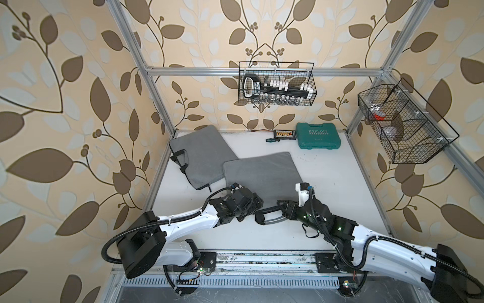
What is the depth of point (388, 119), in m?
0.854
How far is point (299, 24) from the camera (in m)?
0.793
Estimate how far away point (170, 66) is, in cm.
93.8
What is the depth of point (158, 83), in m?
1.015
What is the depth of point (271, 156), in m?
1.087
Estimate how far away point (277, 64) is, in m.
0.925
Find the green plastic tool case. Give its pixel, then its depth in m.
(310, 135), 1.142 m
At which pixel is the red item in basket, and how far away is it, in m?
(380, 115), 0.825 m
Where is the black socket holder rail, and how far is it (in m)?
(253, 86), 0.858 m
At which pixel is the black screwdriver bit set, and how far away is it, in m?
(289, 134), 1.190 m
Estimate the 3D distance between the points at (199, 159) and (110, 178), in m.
0.409
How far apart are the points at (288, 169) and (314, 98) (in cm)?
38.4
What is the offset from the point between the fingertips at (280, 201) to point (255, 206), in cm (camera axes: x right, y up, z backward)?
-10.8, -0.7, 4.2
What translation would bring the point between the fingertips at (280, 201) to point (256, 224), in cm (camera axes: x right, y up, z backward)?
-9.6, -12.1, -6.8
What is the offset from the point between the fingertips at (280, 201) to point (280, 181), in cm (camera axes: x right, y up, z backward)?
2.7, 5.9, -16.9
